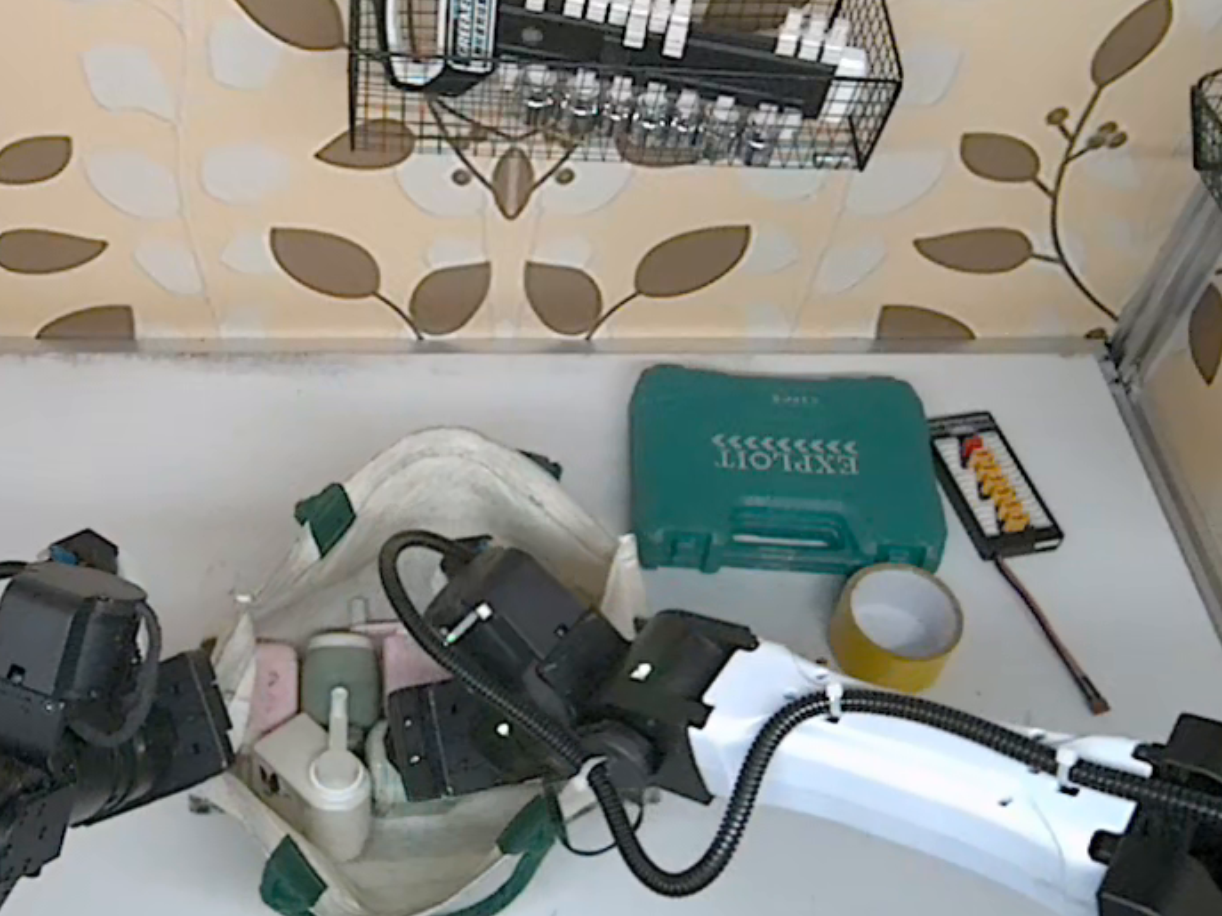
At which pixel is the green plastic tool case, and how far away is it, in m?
(735, 472), 1.067 m
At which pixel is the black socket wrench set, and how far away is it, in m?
(587, 59), 0.866 m
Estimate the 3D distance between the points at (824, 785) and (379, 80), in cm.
60.3
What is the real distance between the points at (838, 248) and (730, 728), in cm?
71.1
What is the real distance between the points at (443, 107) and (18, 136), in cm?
35.3
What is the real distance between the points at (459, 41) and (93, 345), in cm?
51.9
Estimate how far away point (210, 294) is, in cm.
121.6
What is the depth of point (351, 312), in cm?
122.6
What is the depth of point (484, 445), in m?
0.839
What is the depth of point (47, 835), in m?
0.543
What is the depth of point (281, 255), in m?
1.181
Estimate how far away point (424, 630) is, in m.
0.660
